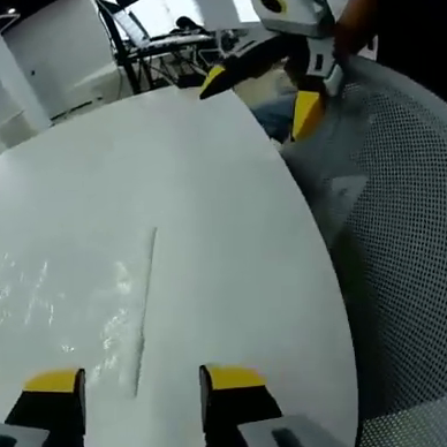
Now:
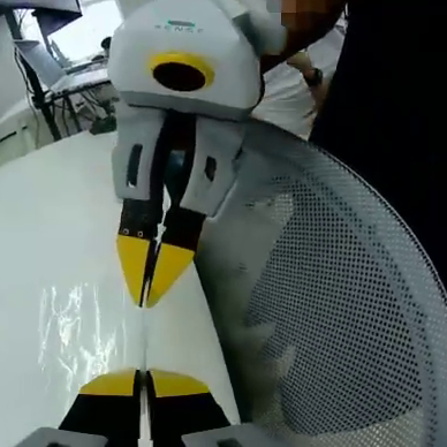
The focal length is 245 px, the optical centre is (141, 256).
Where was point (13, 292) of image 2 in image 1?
[89, 204]
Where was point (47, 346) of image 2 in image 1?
[124, 252]
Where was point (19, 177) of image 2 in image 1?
[100, 121]
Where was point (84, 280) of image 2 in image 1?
[175, 192]
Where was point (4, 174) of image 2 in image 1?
[83, 120]
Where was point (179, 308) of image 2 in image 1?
[280, 222]
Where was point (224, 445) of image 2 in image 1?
on the gripper
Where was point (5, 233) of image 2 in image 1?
[85, 160]
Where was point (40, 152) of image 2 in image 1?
[123, 103]
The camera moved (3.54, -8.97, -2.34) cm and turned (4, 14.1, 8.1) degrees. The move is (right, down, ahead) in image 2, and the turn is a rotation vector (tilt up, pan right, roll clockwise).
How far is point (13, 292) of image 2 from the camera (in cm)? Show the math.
In image 1: (89, 204)
Lens distortion: too large to triangulate
Depth ≈ 34.0 cm
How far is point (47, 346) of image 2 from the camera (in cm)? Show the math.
In image 1: (124, 252)
Lens distortion: too large to triangulate
Depth ≈ 27.0 cm
